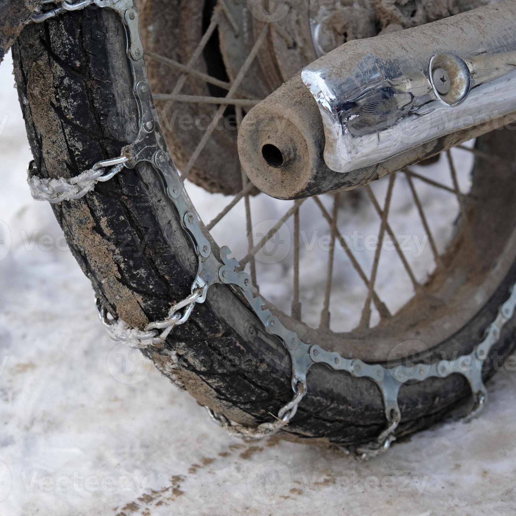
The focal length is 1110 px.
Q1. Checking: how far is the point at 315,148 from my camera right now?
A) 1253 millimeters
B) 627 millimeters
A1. B

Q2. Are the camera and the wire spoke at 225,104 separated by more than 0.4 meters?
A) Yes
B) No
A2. A

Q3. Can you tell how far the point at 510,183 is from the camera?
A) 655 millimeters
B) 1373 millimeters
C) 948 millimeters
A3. C

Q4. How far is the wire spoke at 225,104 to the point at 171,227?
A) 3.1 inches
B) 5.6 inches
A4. B

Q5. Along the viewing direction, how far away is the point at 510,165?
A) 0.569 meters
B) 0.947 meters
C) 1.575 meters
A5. B

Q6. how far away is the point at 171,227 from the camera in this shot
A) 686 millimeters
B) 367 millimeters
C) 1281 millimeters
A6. A

